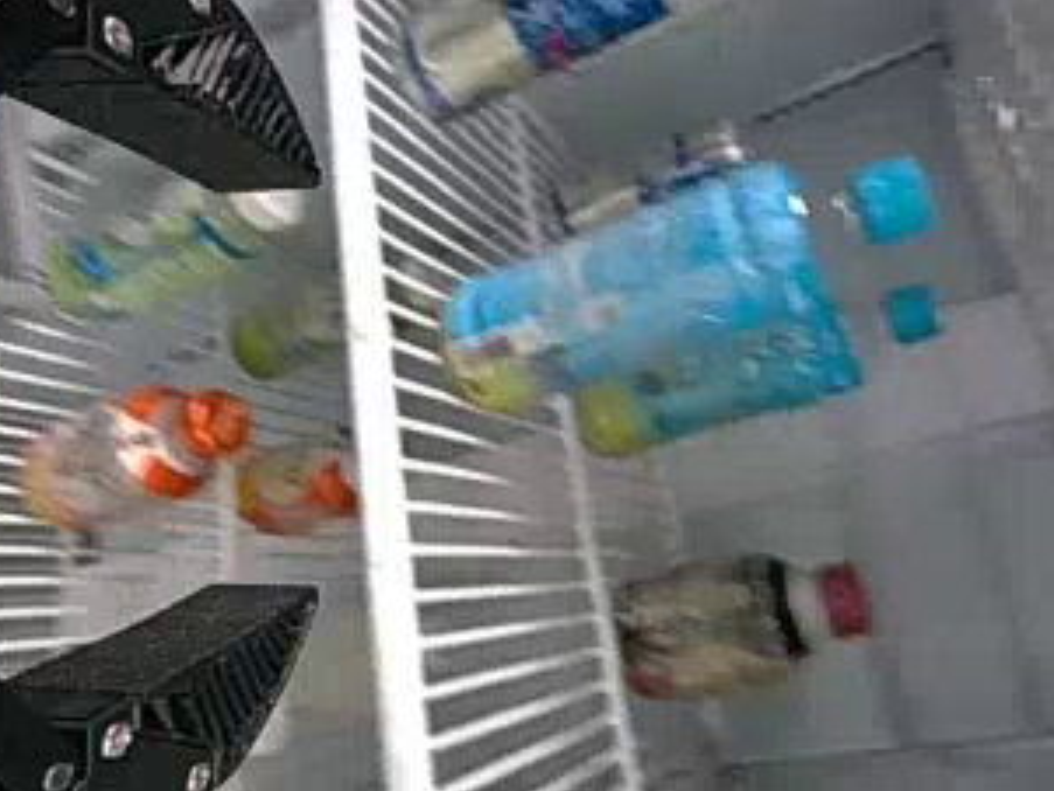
The scene depth at the red-capped bottle at x=737, y=628 is 377 mm.
Tip to tip, the red-capped bottle at x=737, y=628 measures about 128 mm.
The real-world width of the red-capped bottle at x=737, y=628 is close to 61 mm.
